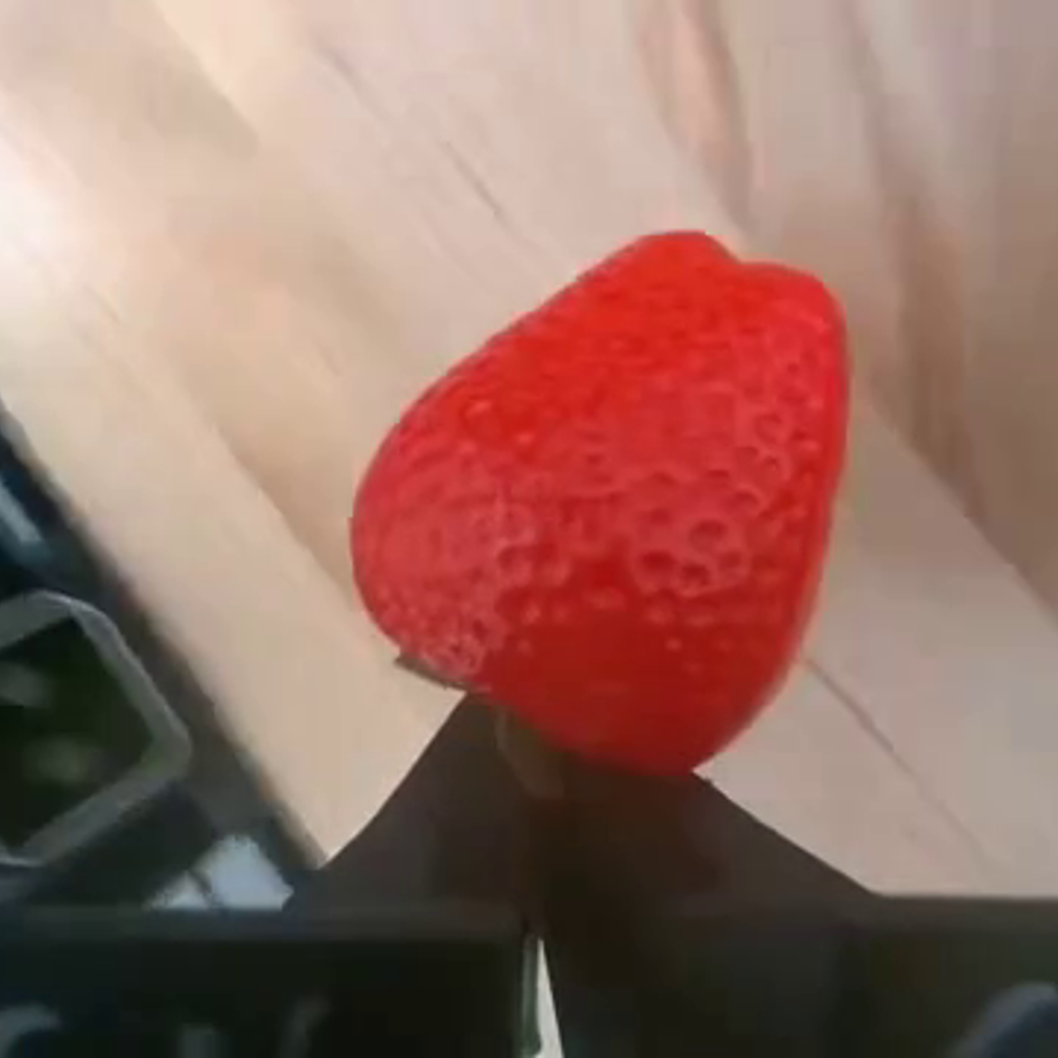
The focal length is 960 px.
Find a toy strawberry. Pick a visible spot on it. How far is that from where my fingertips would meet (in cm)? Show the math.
Where the fingertips would meet: pixel (531, 699), depth ≈ 10.9 cm
Toy strawberry: pixel (609, 504), depth ≈ 7.6 cm
Forward = object depth - fingertip depth = 7.6 - 10.9 = -3.3 cm
Right of the fingertips ≈ 0.3 cm
Down from the fingertips ≈ -2.1 cm
Distance = √(forward² + right² + down²) = √((-3.3)² + 0.3² + (-2.1)²) = 3.9 cm
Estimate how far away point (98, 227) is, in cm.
17.4
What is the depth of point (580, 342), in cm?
8.4
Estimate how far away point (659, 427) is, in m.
0.077
